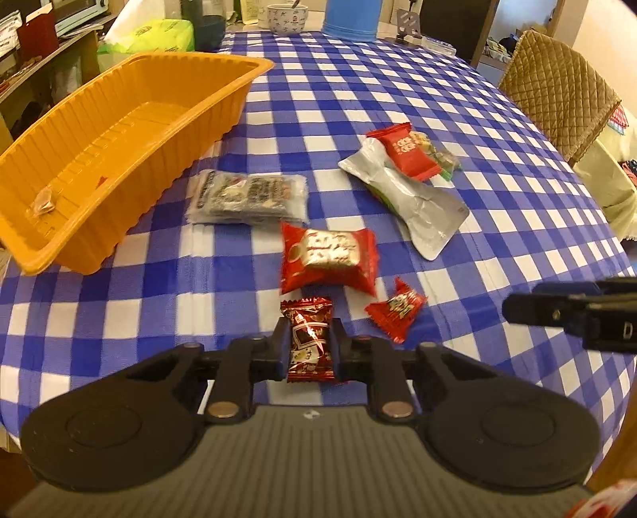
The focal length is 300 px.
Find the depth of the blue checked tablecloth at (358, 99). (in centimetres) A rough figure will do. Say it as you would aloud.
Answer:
Thirty-four centimetres.
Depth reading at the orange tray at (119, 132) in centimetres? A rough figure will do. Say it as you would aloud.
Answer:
Twenty-seven centimetres.
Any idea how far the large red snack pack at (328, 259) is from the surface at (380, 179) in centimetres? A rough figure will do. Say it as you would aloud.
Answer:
Ten centimetres.
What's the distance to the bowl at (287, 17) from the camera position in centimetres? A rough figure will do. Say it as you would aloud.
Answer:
Forty-seven centimetres.
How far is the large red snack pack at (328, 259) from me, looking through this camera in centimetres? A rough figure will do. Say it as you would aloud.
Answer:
Seventeen centimetres.
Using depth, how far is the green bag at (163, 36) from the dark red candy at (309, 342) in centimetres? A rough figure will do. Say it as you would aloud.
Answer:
Forty-seven centimetres.
